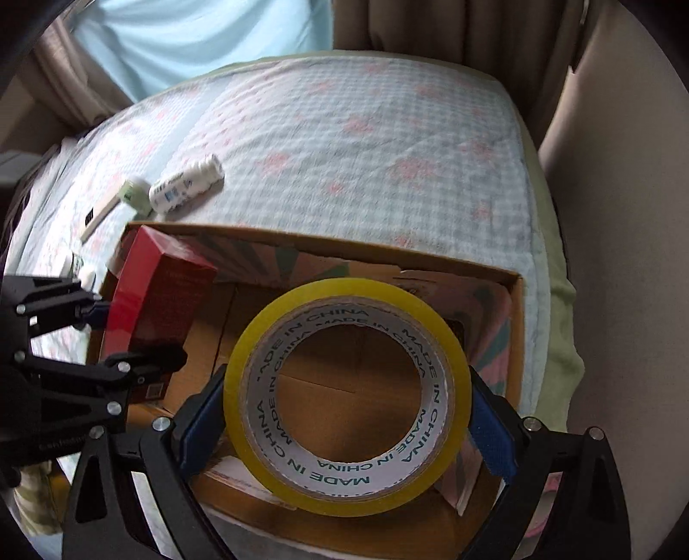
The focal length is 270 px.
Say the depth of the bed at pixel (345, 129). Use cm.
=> 30.4
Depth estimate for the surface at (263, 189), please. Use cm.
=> 28.5
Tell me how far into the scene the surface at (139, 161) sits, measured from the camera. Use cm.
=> 36.8
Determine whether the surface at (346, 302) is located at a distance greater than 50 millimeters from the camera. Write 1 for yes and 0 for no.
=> 1
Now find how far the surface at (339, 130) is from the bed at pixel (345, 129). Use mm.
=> 8
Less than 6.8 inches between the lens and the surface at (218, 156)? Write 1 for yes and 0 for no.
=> 0
